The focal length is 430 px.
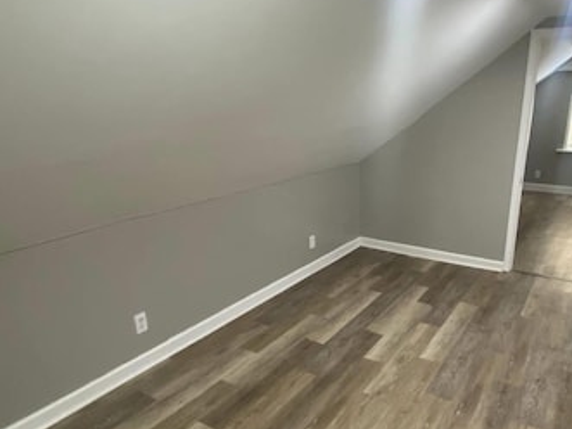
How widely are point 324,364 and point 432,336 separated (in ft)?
2.58

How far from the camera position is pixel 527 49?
3099 millimetres

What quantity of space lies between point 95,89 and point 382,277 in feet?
9.37

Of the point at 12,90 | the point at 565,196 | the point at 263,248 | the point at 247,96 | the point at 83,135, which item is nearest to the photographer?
the point at 12,90

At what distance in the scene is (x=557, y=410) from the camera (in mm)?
1939

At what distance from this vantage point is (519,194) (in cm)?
344

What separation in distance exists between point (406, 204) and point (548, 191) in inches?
158

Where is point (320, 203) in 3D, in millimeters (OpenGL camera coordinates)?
(346, 80, -3786)

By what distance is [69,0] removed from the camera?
1075mm

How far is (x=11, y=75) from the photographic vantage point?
118cm

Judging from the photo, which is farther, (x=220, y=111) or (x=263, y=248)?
(x=263, y=248)

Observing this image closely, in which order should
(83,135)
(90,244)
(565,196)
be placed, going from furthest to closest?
(565,196), (90,244), (83,135)

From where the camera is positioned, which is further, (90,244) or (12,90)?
(90,244)

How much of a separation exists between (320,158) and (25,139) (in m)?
2.15

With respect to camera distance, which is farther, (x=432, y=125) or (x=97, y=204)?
(x=432, y=125)

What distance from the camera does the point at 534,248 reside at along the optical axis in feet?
13.6

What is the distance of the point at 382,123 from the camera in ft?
10.9

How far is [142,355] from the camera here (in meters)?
2.60

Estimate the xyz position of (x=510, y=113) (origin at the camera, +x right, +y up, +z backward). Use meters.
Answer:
(1.85, 0.82, -3.30)

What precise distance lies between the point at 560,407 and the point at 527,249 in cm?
248

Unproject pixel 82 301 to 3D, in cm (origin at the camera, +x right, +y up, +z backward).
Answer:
(-97, -45, -230)

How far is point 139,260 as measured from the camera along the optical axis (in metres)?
2.52

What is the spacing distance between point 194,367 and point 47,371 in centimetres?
72
